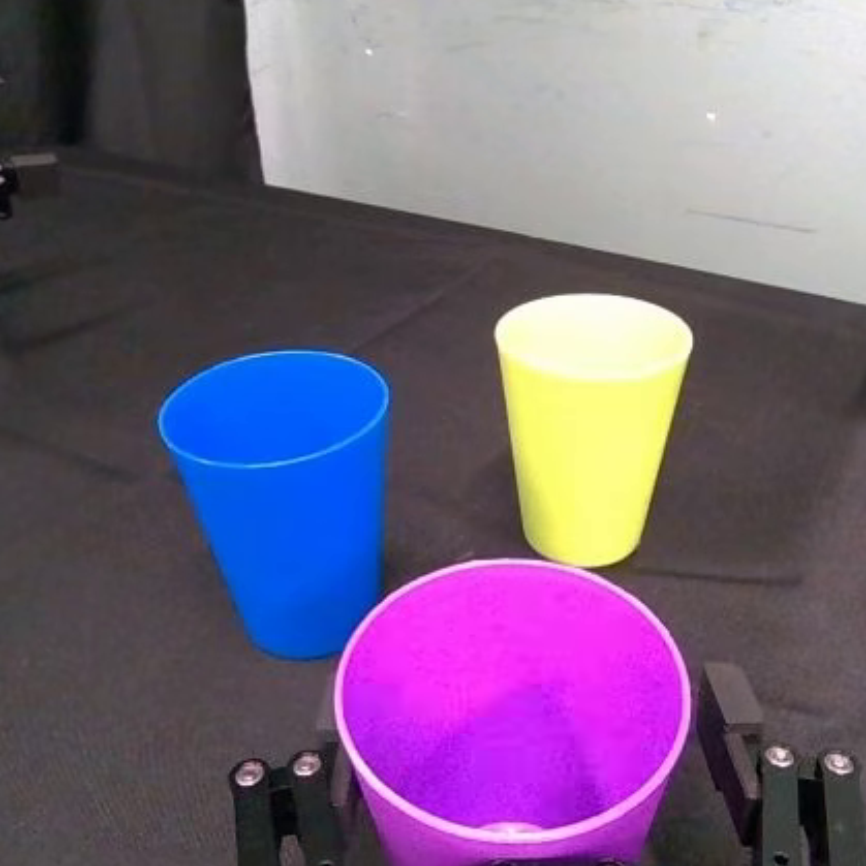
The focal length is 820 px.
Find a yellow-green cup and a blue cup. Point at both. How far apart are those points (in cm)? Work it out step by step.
Yellow-green cup: pixel (569, 420), depth: about 24.9 cm
Blue cup: pixel (275, 435), depth: about 26.7 cm
Gap across the image: about 9.4 cm
Depth gap = 26.7 - 24.9 = 1.8 cm
Distance = sqrt(gap across the image^2 + depth gap^2) = sqrt(9.4^2 + 1.8^2) = 9.6 cm
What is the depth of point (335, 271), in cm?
53.2
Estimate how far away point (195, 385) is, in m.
0.24
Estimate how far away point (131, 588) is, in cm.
28.6
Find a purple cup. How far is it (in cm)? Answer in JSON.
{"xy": [513, 697], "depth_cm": 19.4}
